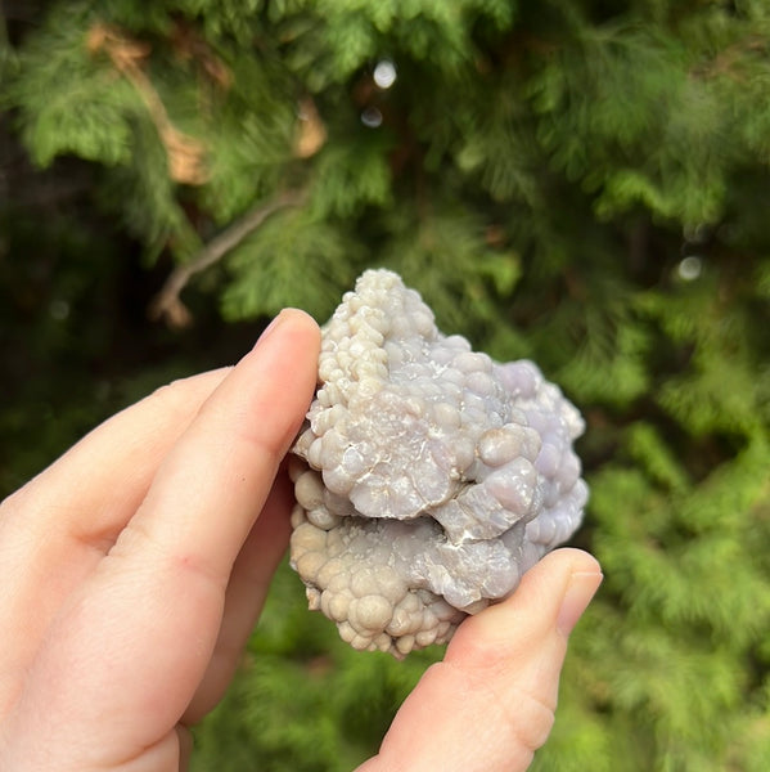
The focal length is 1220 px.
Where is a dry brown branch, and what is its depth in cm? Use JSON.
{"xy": [136, 76], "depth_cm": 57.6}
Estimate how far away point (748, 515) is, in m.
0.595
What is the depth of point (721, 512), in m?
0.591
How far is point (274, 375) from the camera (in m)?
0.430
